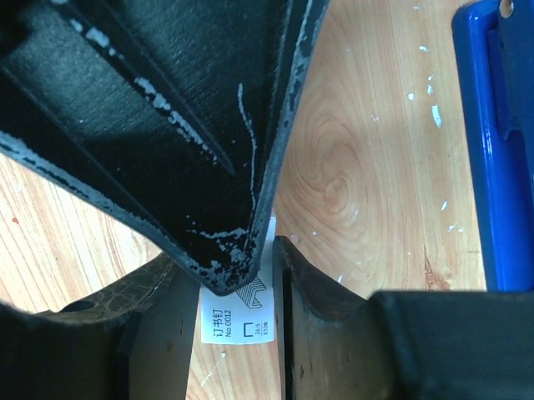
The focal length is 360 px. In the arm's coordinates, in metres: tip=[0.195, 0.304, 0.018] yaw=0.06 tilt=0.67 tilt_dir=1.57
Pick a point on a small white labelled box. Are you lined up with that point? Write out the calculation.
Small white labelled box: pixel (237, 312)
Where the gripper would land, going straight down: (236, 237)
Offset right in the image ~ 0.000 m
Offset up in the image ~ -0.026 m
Image right, in the arm's axes = (cos(yaw), sin(yaw)) = (cos(0.06), sin(0.06)) = (0.998, 0.060)
Image up, in the arm's axes = (-sin(yaw), cos(yaw)) = (-0.060, 0.998)
Move = offset right * image right + offset up * image up = 0.000 * (0.998, 0.060) + (-0.026) * (-0.060, 0.998) = (0.002, -0.026) m
Goal = tip + move = (0.195, 0.304) + (0.002, -0.026) = (0.197, 0.278) m
Length of the move = sqrt(0.002**2 + (-0.026)**2) = 0.026 m
Lined up (within 0.02 m)? 0.026 >= 0.02, so no
